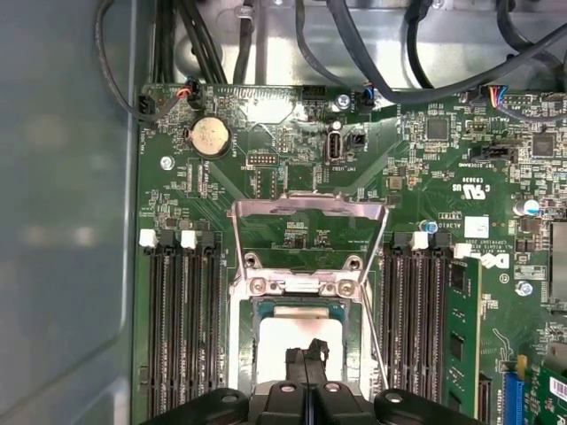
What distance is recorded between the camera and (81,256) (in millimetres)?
143

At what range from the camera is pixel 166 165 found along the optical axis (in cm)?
18.9

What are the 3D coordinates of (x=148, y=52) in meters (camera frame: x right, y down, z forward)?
(-0.077, -0.095, 0.201)

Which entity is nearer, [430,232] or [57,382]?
[57,382]

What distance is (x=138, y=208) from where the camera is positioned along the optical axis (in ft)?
0.623

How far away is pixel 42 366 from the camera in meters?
0.122

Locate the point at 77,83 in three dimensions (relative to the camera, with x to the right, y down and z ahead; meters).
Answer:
(-0.080, -0.052, 0.136)

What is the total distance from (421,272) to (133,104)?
177mm

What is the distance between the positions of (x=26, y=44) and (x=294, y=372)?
0.142 metres

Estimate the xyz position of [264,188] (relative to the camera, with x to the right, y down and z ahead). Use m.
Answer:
(-0.010, -0.016, 0.191)

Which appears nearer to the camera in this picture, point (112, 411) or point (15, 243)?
point (15, 243)

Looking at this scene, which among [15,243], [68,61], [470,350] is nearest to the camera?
[15,243]

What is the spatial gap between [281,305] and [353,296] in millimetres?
39

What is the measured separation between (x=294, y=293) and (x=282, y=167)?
0.068 m

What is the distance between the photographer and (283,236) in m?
0.190

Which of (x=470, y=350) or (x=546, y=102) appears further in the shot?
(x=546, y=102)

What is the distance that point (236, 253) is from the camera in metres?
0.190

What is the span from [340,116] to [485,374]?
0.528ft

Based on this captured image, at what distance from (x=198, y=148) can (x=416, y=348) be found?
0.157 m

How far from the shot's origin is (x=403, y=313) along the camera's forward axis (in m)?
0.186

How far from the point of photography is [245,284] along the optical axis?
0.186 meters

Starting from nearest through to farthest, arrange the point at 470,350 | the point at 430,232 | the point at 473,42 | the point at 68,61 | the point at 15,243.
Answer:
the point at 15,243 < the point at 68,61 < the point at 470,350 < the point at 430,232 < the point at 473,42

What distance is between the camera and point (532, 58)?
0.635 ft
